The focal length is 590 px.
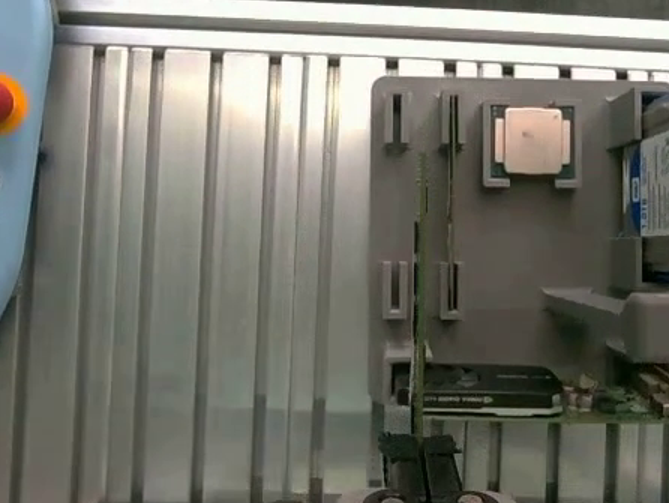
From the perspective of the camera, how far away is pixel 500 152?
0.37 meters

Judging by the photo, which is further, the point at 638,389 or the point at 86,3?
the point at 86,3

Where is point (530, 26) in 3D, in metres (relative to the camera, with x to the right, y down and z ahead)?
(0.135, -0.155, 0.391)

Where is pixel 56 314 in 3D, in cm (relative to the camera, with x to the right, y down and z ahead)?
(-18.4, 4.2, 41.1)

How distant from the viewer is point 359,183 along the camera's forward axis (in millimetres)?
396

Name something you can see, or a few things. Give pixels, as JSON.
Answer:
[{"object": "ram", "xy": [420, 295]}]

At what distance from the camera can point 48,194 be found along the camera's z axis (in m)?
0.41

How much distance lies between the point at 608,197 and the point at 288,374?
245mm

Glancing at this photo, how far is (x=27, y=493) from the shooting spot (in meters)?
0.41

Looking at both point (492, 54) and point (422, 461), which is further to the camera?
point (492, 54)

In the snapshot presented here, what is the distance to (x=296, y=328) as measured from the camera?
0.40 m

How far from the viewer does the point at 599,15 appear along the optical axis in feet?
3.96

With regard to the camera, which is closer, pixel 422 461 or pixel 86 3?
pixel 422 461

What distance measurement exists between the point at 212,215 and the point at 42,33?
0.500ft

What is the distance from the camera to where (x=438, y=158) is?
0.39 meters

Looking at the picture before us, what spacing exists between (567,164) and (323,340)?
19.8 cm

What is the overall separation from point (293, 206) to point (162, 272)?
97 millimetres

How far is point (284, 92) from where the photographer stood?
0.40 m
